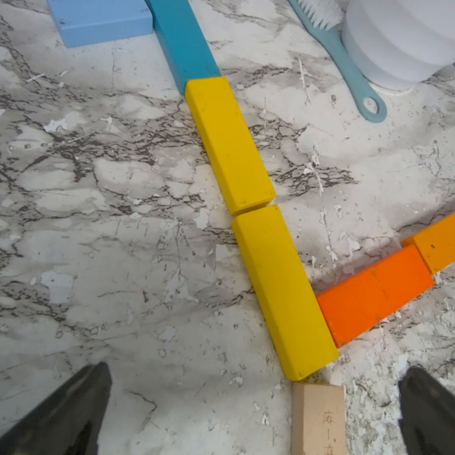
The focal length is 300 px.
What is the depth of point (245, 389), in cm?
16.4
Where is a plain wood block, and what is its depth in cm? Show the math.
Position in the image: (318, 448)
Endpoints: (292, 427), (345, 427)
Size in pixels = 345 - 292 = 53 px
Actual size ≈ 2.7 cm
Distance from the camera = focal length × actual size / size in pixels = 300 × 2.7 / 53 = 15.3 cm
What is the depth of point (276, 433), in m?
0.161
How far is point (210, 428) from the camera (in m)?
0.153
